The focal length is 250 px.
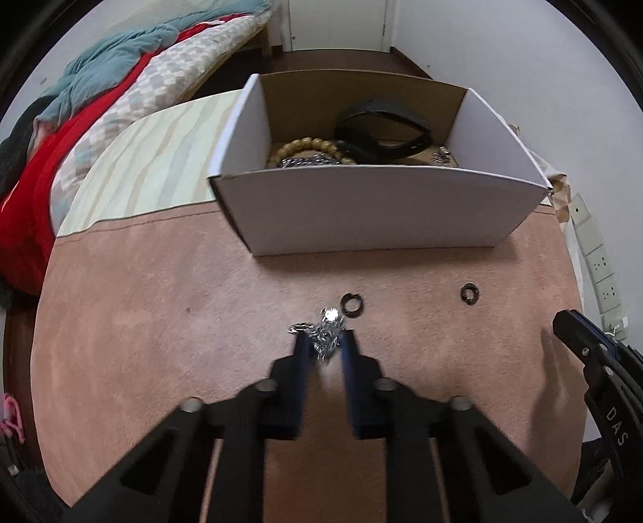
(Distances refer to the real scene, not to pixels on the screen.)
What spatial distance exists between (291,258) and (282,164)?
8.4 centimetres

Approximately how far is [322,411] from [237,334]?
0.06 m

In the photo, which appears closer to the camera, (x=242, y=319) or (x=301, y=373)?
(x=301, y=373)

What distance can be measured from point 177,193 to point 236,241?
85mm

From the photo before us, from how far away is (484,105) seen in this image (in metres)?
0.13

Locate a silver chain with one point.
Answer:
[326,331]

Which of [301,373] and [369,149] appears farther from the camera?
[369,149]

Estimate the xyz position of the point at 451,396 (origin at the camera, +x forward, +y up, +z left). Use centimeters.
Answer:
(11.6, -7.2, -7.5)

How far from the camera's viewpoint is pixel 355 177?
0.09 metres

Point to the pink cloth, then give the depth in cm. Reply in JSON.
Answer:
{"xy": [161, 322], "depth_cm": 13.4}

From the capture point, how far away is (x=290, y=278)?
147 mm

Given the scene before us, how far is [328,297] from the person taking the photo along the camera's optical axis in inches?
5.60

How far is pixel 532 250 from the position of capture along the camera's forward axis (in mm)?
155

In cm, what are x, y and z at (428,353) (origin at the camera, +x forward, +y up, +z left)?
(12.8, -4.6, -6.1)

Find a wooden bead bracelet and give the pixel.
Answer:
[306, 146]

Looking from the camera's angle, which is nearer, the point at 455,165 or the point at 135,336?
the point at 135,336

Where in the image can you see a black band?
(382, 129)

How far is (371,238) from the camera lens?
141mm

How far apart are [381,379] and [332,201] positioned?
7.7cm

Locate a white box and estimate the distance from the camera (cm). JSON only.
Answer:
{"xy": [374, 209], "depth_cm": 11.5}

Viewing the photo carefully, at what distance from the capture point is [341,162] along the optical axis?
180mm

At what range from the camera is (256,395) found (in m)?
0.07
